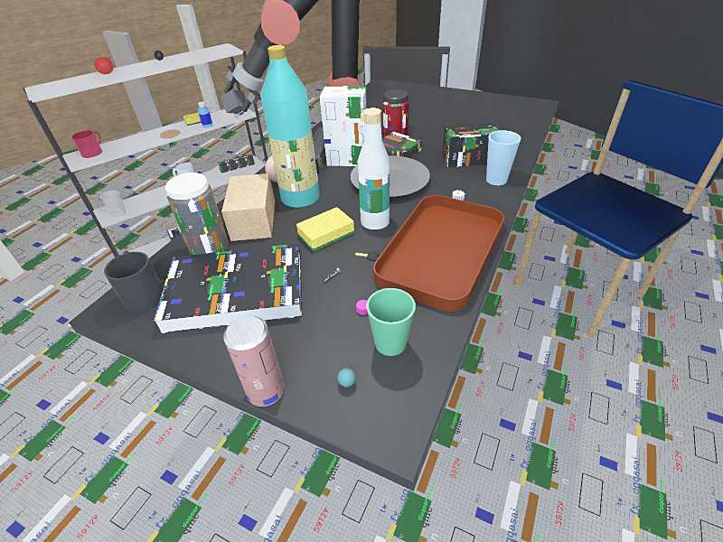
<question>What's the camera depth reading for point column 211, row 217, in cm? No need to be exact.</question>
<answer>78</answer>
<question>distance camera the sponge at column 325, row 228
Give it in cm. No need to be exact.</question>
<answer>84</answer>
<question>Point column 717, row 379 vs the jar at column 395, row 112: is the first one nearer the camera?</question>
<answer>No.</answer>
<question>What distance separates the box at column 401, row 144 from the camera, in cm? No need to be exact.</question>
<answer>109</answer>
